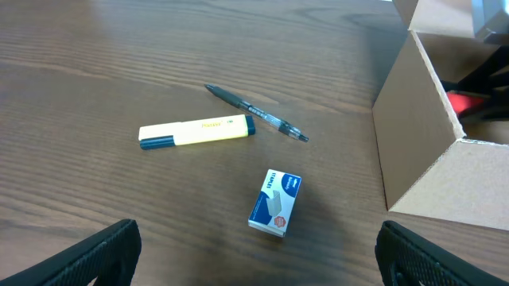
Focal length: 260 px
How long is the highlighter please?
a) 11.6 cm
b) 16.8 cm
=> a
Looking at the picture, what's the actual width of the highlighter?
=> 2.2 cm
What is the Euclidean distance between the highlighter seen at (228,127) and the dark blue cap seen at (160,142)?
a) 7.0 cm
b) 4.6 cm
c) 3.0 cm
=> a
What depth would a depth sensor at the camera report for the pen?
a) 28.0 cm
b) 44.1 cm
c) 109.5 cm
d) 69.5 cm
=> a
